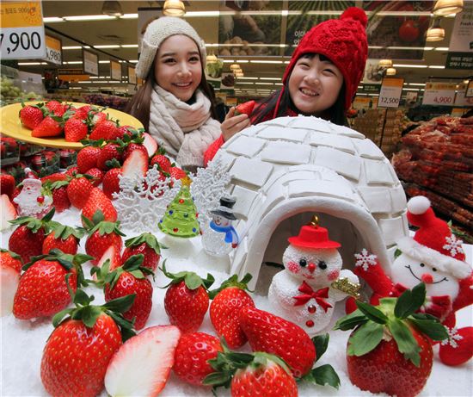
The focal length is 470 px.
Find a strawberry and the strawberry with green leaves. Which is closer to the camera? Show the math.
Strawberry: pixel (252, 375), depth ≈ 23.3 cm
Strawberry with green leaves: pixel (47, 284), depth ≈ 29.0 cm
Comparison: 23.3 < 29.0
Closer: strawberry
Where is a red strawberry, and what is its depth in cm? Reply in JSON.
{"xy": [391, 344], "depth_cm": 24.8}
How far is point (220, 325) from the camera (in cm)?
29.2
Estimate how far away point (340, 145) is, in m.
0.374
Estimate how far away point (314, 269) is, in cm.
28.6
